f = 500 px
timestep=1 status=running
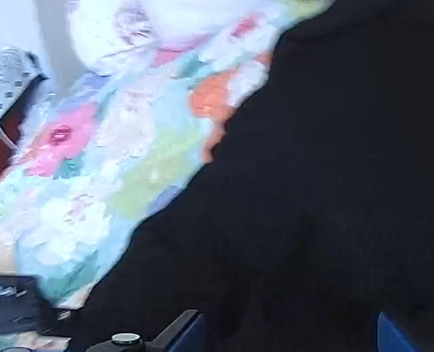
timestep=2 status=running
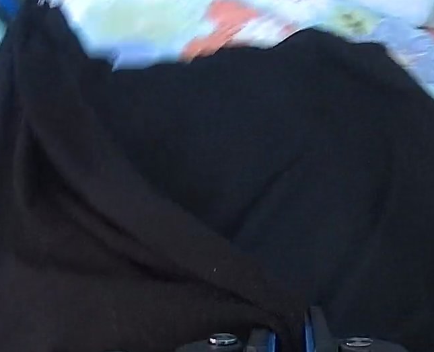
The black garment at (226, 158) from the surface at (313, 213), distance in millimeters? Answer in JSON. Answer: {"estimate_mm": 72}
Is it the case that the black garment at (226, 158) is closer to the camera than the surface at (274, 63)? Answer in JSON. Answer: {"estimate": true}
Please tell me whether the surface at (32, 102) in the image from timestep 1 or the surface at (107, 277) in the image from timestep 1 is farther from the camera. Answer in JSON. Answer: {"estimate": "surface at (32, 102) in the image from timestep 1"}
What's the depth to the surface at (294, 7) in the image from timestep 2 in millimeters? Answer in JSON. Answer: {"estimate_mm": 603}
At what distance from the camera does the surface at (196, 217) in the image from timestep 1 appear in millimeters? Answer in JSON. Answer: {"estimate_mm": 357}
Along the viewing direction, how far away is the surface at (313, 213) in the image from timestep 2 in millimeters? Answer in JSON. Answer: {"estimate_mm": 329}
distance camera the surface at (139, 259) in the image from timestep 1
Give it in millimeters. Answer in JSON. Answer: {"estimate_mm": 366}
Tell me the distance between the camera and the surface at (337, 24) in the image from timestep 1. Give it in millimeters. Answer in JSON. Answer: {"estimate_mm": 395}
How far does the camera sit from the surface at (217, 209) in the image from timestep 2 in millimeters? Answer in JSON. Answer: {"estimate_mm": 317}
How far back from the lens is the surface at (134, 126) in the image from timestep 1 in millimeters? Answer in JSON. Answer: {"estimate_mm": 602}
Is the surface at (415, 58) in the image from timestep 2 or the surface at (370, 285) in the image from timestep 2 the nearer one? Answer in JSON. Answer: {"estimate": "surface at (370, 285) in the image from timestep 2"}
